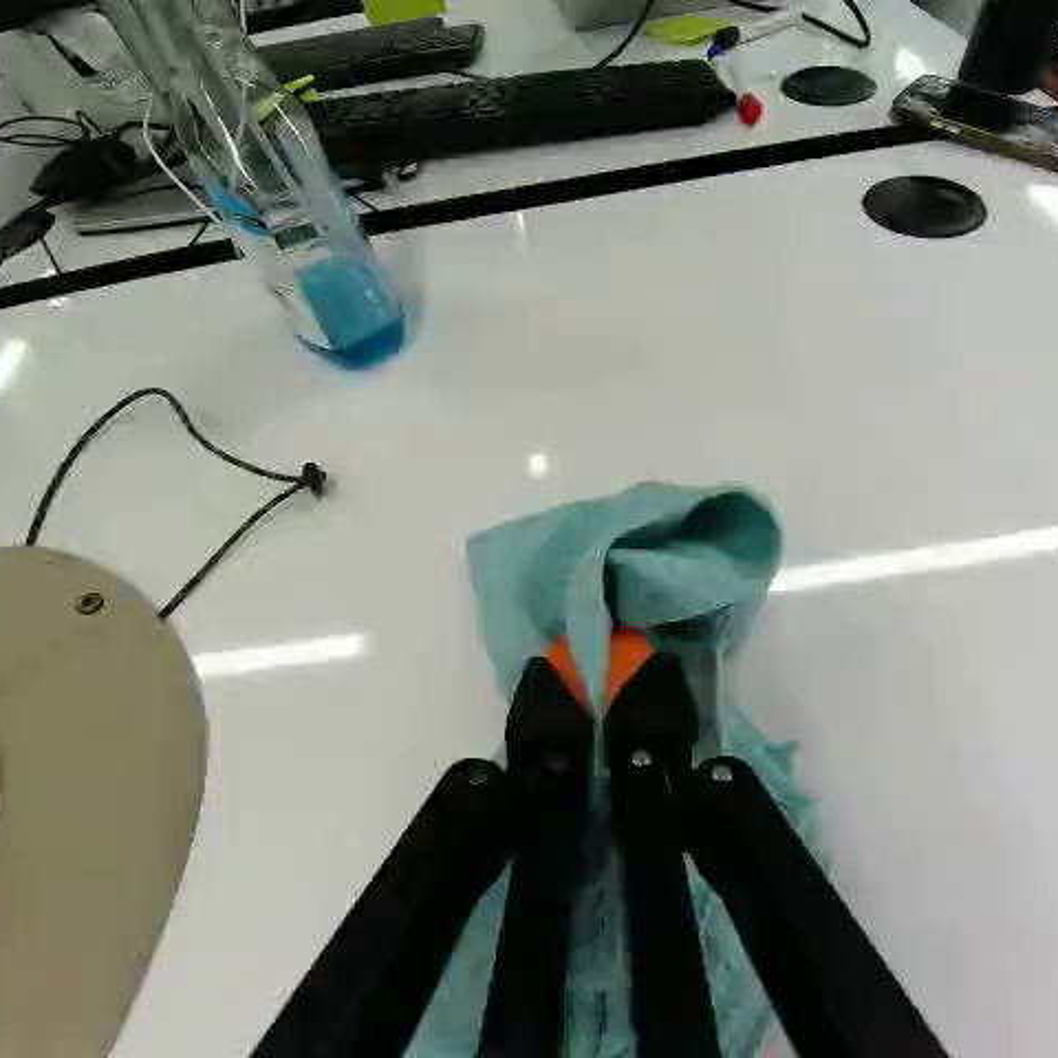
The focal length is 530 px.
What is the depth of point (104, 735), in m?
0.230
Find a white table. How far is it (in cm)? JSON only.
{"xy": [1017, 441], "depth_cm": 28.9}
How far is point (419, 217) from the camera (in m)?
0.464
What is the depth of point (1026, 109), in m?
0.453
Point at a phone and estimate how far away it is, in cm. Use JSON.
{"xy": [995, 122], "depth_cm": 44.3}
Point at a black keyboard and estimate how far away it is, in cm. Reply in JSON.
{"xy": [521, 113], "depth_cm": 47.8}
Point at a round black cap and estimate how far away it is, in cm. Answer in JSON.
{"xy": [926, 203], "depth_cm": 40.7}
